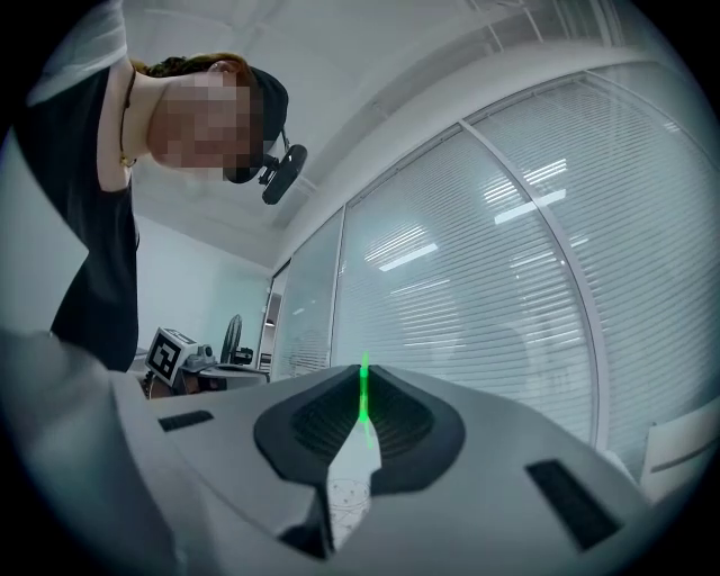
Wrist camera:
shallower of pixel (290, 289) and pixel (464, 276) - pixel (464, 276)
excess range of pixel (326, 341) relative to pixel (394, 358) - 33.1 centimetres
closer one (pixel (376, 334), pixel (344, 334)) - pixel (376, 334)
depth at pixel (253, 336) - 220.4 centimetres
